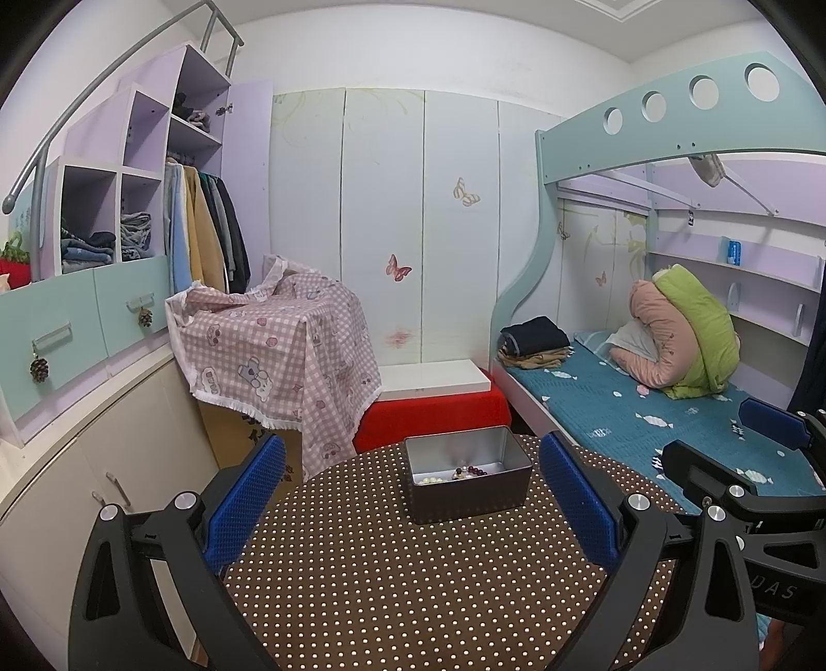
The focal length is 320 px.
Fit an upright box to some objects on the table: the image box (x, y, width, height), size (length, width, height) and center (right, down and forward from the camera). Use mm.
- gray metal box: [404, 426, 129, 98], [155, 102, 67], [67, 175, 374] mm

